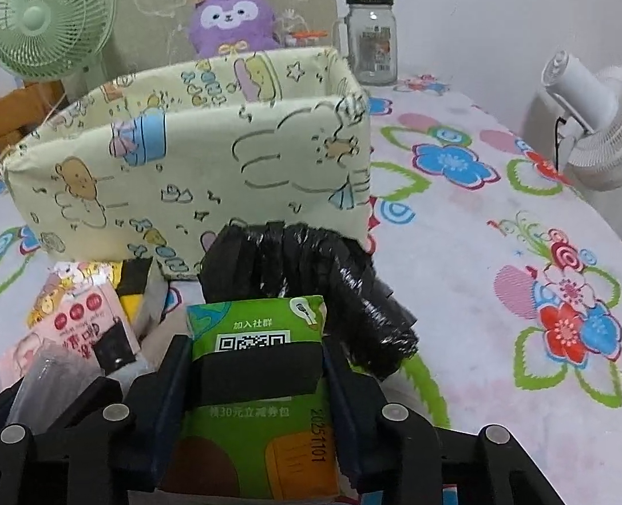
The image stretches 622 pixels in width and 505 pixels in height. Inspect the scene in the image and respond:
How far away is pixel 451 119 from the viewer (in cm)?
37.4

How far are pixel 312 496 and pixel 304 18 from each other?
656 mm

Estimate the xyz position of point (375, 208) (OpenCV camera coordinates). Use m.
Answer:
(0.045, -0.030, 0.240)

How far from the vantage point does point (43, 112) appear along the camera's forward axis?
517 millimetres

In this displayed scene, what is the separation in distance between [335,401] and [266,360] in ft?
0.079

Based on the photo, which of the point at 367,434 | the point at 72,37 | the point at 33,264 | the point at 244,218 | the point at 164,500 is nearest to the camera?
the point at 367,434

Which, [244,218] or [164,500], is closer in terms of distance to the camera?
[164,500]

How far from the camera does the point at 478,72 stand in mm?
601

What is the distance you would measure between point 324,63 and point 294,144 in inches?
5.72

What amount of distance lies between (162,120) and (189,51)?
542 millimetres

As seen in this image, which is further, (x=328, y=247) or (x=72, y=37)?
(x=72, y=37)

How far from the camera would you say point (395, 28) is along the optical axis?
0.427 m

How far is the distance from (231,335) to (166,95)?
0.231 meters

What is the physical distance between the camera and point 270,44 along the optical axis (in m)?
0.461

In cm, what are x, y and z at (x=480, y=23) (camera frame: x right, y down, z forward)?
(35.8, -44.6, 53.2)

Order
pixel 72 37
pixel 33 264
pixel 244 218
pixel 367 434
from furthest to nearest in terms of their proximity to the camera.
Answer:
pixel 72 37 → pixel 33 264 → pixel 244 218 → pixel 367 434

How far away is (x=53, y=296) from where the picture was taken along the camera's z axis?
6.02 inches

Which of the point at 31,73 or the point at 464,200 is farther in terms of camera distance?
the point at 31,73

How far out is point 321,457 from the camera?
81 mm

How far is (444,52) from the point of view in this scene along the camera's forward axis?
0.576m

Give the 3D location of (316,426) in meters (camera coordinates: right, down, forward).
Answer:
(0.003, 0.047, 0.087)

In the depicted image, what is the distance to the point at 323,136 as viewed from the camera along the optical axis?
0.133 m

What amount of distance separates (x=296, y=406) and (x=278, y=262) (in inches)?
2.40
